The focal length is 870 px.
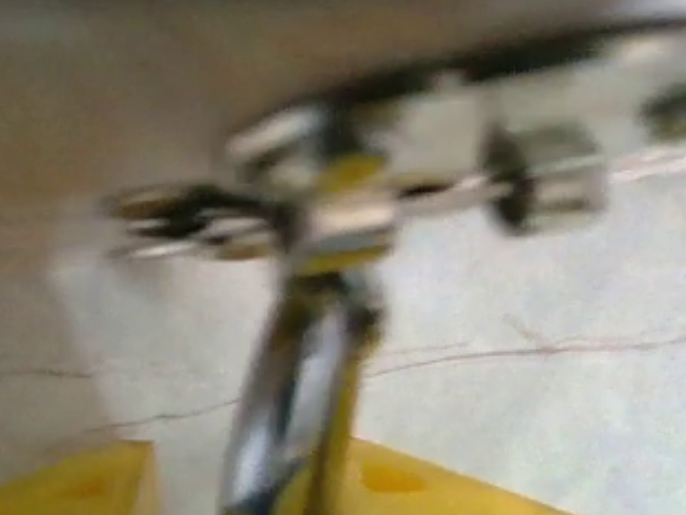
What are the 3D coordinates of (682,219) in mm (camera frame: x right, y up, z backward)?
(51, 6, -140)

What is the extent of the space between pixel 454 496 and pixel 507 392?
4.2 cm

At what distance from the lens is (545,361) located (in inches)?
4.90

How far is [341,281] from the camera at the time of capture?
2.58 inches

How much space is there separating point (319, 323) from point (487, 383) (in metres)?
0.06

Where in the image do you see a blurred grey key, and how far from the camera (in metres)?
(284,401), 0.067 metres

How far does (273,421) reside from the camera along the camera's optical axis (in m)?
0.07

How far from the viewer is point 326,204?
0.199 ft

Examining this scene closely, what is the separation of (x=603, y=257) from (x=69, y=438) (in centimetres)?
7.9

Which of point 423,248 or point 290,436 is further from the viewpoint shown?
point 423,248

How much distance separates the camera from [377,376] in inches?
4.43

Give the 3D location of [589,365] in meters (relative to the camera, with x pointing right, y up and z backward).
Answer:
(0.034, -0.015, -0.128)

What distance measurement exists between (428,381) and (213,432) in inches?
1.16

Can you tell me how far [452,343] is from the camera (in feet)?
0.39

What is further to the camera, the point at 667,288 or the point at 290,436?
the point at 667,288

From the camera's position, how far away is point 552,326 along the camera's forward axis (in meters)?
0.13

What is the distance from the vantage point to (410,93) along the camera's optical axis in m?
0.06
